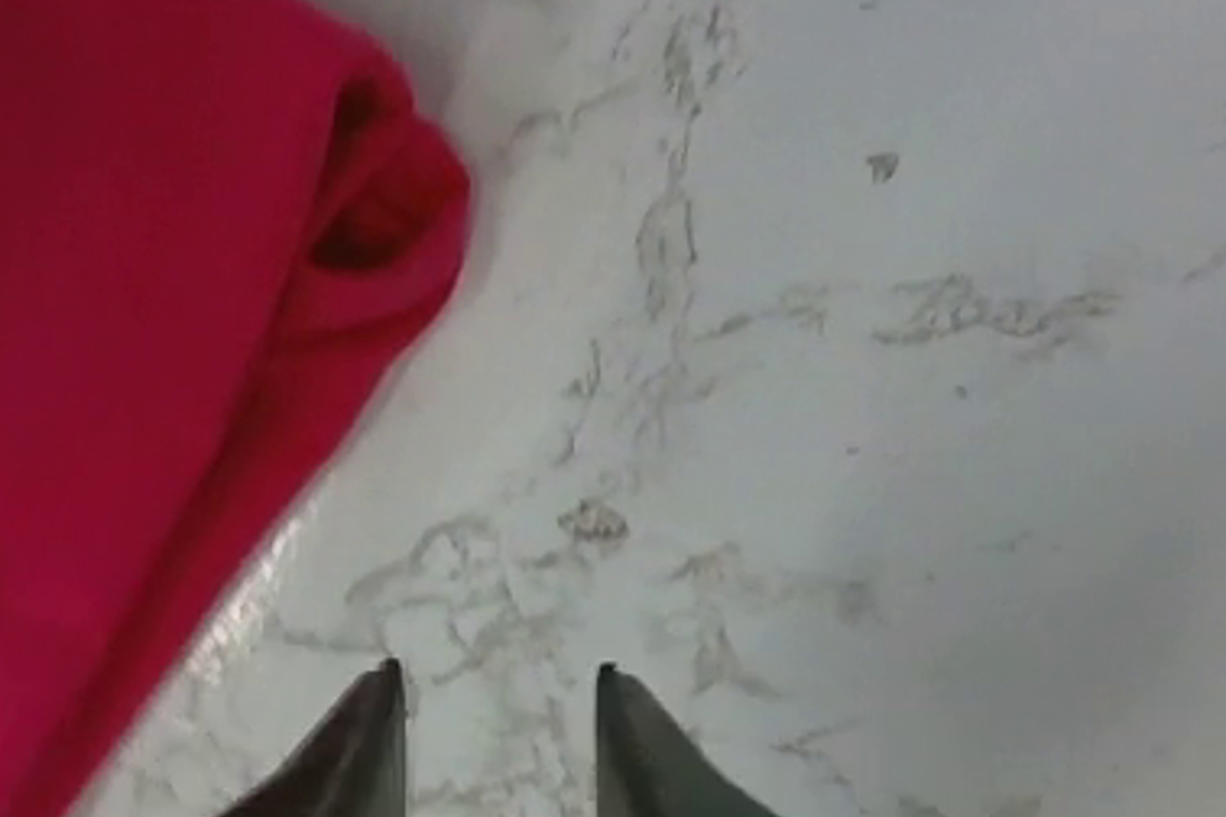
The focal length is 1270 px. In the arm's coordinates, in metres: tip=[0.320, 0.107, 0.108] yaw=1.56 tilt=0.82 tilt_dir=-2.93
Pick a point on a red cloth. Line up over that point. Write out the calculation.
Red cloth: at (50, 238)
Spot straight below the gripper: (620, 603)
Gap right in the image ≈ -0.100 m
Gap up in the image ≈ 0.068 m
Image right, in the arm's axes = (cos(yaw), sin(yaw)) = (cos(1.56), sin(1.56)) = (0.011, 1.000)
Image up, in the arm's axes = (-sin(yaw), cos(yaw)) = (-1.000, 0.011)
Move = gap right × image right + gap up × image up = -0.100 × (0.011, 1.000) + 0.068 × (-1.000, 0.011) = (-0.069, -0.099) m
New position = tip + move = (0.320, 0.107) + (-0.069, -0.099) = (0.251, 0.008) m
Length of the move = √((-0.069)² + (-0.099)²) = 0.121 m
Lined up before the move (within 0.02 m)? 0.121 ≥ 0.02, so no
